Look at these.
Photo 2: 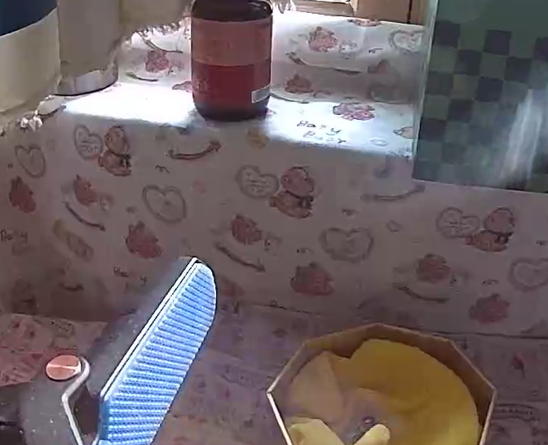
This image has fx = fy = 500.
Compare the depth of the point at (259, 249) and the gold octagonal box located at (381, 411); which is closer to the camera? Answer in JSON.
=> {"result": "gold octagonal box located at (381, 411)"}
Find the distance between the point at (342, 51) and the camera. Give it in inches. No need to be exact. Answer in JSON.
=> {"result_in": 15}
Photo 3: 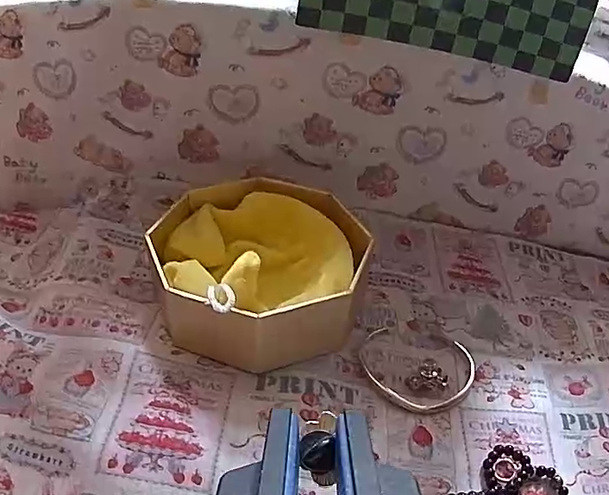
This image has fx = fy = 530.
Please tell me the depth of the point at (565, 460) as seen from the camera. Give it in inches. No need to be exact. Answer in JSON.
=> {"result_in": 10}
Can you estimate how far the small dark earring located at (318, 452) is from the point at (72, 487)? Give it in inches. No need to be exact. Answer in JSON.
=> {"result_in": 6}
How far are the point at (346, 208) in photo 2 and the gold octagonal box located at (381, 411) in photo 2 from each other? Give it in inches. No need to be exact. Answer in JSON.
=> {"result_in": 5}
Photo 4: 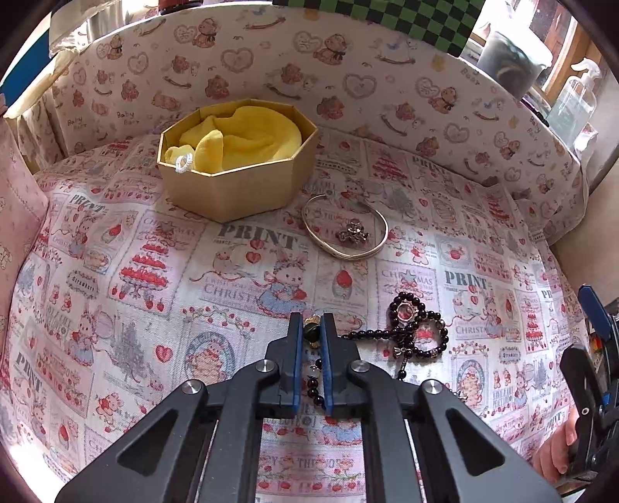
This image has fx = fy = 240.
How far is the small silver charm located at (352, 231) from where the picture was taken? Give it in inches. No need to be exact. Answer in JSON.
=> {"result_in": 7}
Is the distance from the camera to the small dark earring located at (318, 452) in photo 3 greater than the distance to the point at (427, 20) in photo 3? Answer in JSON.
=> {"result": false}
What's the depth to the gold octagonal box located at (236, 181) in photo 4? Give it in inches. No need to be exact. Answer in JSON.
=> {"result_in": 5}
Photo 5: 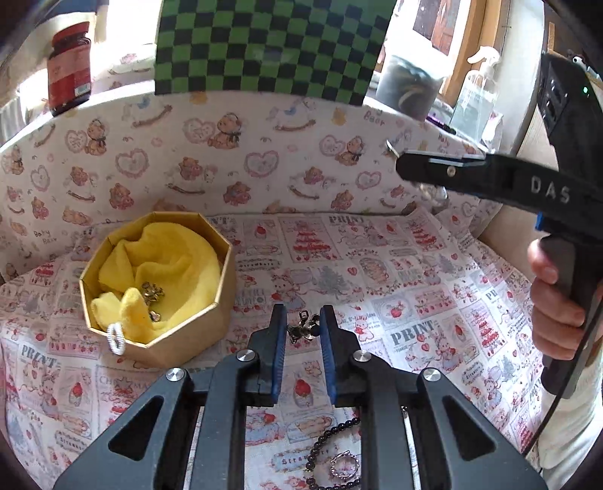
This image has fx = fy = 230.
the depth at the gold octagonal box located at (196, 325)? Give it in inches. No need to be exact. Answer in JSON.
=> {"result_in": 5}
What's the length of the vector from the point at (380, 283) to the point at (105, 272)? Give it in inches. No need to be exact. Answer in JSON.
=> {"result_in": 10}
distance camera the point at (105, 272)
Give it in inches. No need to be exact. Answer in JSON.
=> {"result_in": 5}
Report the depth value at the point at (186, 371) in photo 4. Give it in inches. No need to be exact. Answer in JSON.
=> {"result_in": 4}
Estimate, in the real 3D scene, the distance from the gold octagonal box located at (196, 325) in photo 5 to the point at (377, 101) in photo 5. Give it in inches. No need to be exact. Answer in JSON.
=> {"result_in": 12}
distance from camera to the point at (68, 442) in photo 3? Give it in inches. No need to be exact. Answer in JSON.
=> {"result_in": 9}
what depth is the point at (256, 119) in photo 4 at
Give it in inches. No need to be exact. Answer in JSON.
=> {"result_in": 7}
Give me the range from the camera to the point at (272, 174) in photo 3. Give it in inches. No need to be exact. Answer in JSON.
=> {"result_in": 15}
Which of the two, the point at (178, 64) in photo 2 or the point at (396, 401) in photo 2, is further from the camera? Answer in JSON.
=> {"result": "point at (178, 64) in photo 2"}
